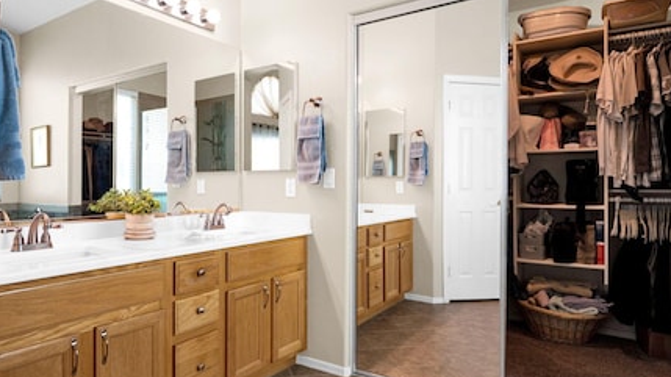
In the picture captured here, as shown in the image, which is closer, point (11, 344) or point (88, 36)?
point (11, 344)

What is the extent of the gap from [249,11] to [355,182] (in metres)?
1.39

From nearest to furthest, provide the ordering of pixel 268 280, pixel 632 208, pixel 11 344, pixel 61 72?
1. pixel 11 344
2. pixel 61 72
3. pixel 268 280
4. pixel 632 208

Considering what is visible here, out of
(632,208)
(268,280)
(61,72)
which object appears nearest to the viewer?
(61,72)

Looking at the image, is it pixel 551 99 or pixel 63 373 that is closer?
pixel 63 373

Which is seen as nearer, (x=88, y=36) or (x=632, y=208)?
(x=88, y=36)

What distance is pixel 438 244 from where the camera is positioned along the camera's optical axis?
8.63ft

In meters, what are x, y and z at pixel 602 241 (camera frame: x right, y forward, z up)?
(1.85, 3.36, -0.37)

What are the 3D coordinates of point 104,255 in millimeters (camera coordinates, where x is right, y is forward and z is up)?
(-894, 1684, -259)

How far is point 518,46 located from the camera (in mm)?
3388

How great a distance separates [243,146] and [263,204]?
16.6 inches

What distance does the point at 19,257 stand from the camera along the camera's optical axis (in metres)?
1.73

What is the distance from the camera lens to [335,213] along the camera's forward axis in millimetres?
2747

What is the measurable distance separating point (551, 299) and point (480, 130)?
167 centimetres

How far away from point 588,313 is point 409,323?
132cm

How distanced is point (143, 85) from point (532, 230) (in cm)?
294

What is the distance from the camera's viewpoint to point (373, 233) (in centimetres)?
279

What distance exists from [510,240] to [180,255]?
2567mm

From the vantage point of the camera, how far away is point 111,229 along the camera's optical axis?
2.25 m

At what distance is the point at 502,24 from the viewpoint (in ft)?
7.56

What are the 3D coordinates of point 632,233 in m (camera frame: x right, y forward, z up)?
(1.96, 3.21, -0.30)

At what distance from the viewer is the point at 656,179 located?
2.90 meters

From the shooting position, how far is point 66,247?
79.0 inches
